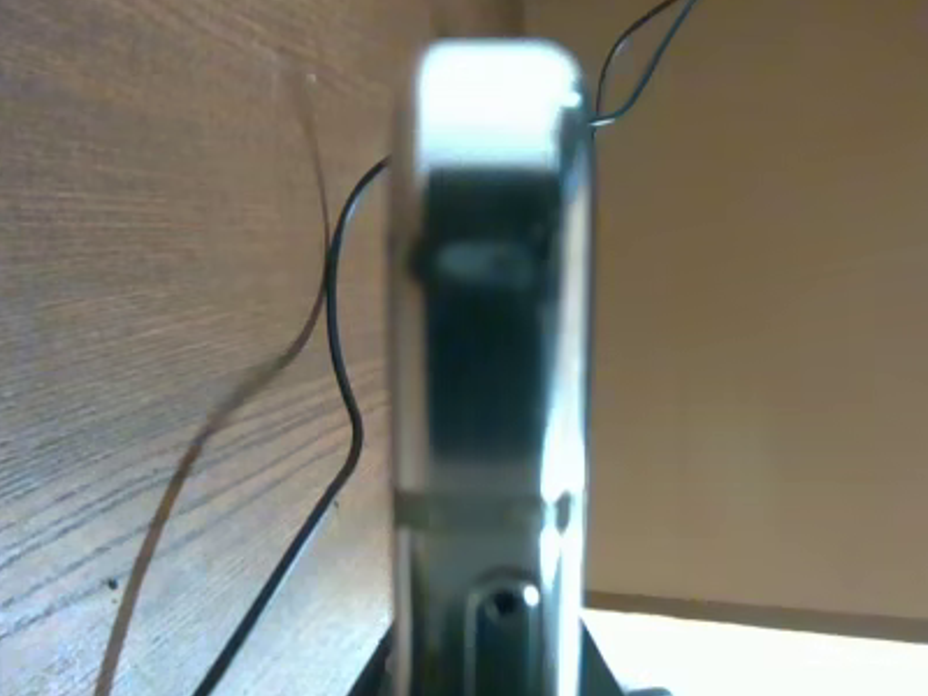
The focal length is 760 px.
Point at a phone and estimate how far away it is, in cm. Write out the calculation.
Pixel: (490, 200)
Opposite edges: (393, 400), (585, 400)
Apparent span = 585 - 393 = 192 px
Actual span ≈ 1.5 cm
Depth = focal length × actual span / apparent span = 760 × 1.5 / 192 = 5.9 cm
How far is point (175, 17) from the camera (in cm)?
24.6
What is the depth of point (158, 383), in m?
0.233
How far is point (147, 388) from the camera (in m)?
0.228
